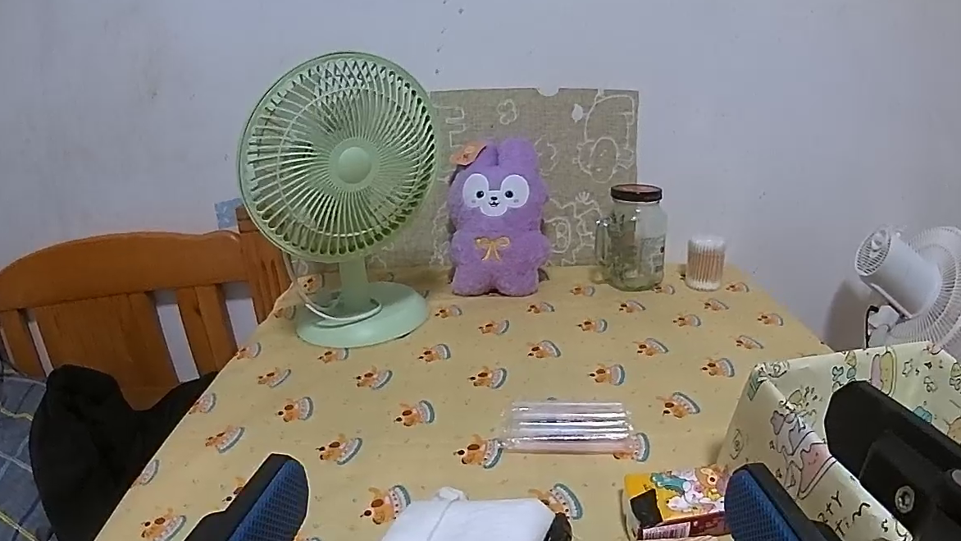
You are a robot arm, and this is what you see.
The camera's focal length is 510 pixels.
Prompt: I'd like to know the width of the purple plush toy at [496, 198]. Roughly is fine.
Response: About 13 centimetres

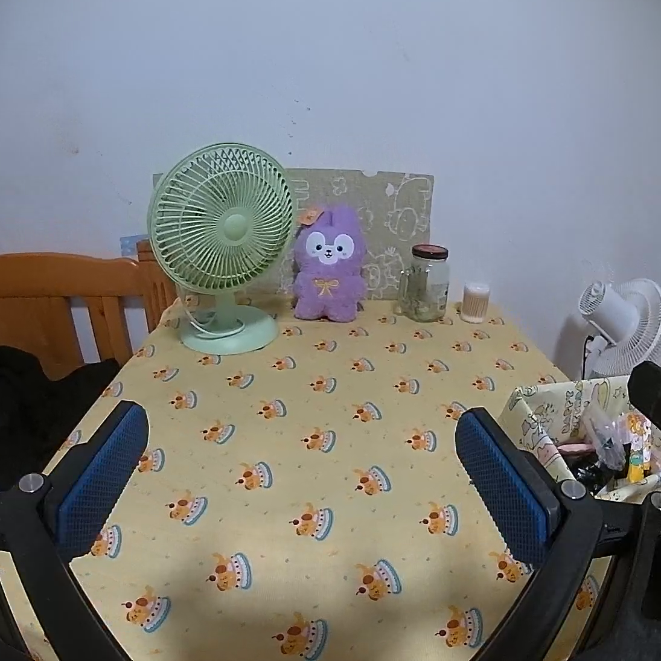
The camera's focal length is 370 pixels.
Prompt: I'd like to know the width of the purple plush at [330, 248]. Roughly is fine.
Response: About 13 centimetres

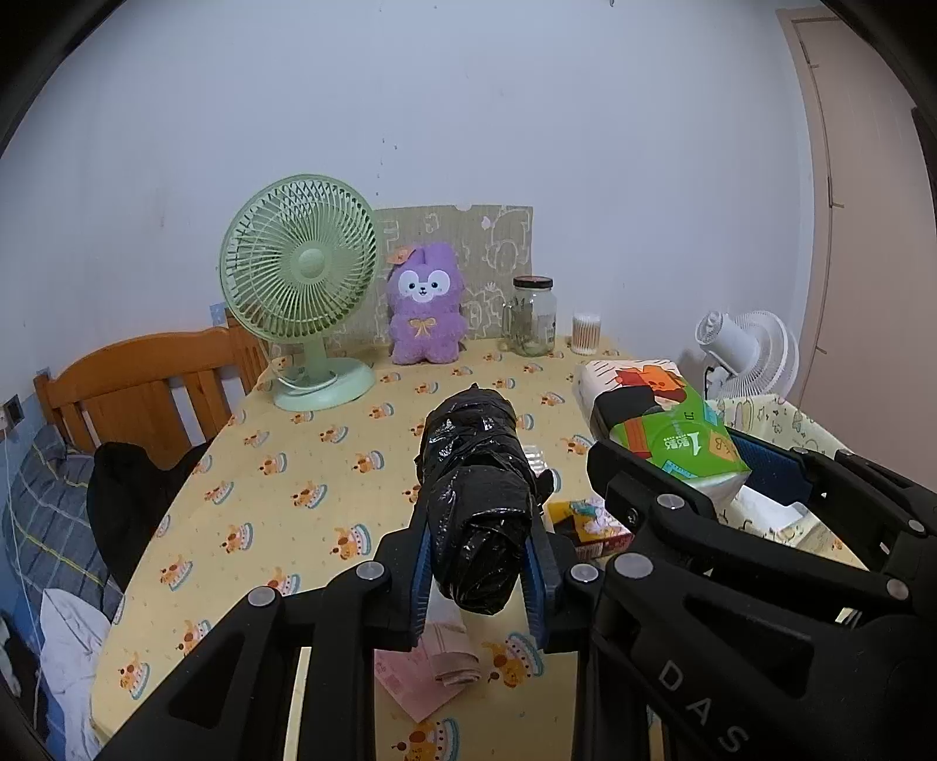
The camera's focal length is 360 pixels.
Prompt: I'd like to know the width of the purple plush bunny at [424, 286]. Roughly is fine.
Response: About 12 centimetres

